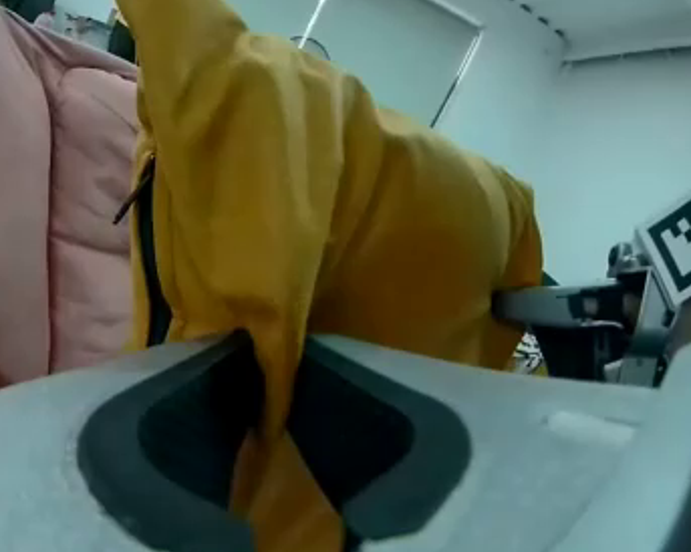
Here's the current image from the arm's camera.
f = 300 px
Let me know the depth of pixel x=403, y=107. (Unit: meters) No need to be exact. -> 3.14 m.
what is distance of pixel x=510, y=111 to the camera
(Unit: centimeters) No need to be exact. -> 314 cm.
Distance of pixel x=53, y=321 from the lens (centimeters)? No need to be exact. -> 23 cm.
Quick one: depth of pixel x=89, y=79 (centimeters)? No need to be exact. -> 21 cm.
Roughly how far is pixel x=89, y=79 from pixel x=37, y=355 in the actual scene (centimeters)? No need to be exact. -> 31 cm.
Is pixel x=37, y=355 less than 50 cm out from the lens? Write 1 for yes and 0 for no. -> 1
